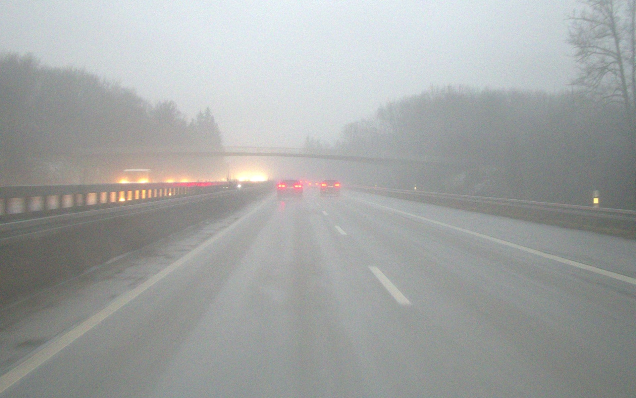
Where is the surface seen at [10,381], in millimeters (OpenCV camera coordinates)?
(-2240, 1360, 8314)

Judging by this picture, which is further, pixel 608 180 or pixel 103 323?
pixel 608 180

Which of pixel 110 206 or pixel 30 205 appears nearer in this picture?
pixel 30 205

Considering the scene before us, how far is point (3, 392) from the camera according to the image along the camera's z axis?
8.10 m

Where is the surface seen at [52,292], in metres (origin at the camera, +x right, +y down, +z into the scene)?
(-3.20, 1.17, 13.78)

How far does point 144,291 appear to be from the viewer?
49.9 ft

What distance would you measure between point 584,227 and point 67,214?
69.9 feet

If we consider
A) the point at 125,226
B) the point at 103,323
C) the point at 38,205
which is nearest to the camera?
the point at 103,323

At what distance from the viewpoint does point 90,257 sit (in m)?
16.3

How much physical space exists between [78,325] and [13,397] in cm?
319

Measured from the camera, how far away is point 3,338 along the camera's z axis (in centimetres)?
1071

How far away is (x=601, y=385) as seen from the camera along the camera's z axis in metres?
8.68

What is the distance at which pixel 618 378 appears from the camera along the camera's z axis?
887 centimetres

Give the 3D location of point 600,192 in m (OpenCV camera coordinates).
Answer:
(9.20, -0.07, 36.72)

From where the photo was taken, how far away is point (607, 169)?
3664cm

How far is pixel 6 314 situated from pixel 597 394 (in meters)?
6.05

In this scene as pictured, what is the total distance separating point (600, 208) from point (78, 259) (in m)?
24.4

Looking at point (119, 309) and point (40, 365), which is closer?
point (40, 365)

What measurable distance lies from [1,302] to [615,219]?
92.6 feet

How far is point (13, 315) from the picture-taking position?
39.1ft

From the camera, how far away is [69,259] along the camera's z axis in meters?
15.7

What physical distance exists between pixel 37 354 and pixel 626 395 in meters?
4.90

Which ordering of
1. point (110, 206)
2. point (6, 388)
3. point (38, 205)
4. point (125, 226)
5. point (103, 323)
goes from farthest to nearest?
point (110, 206), point (125, 226), point (38, 205), point (103, 323), point (6, 388)
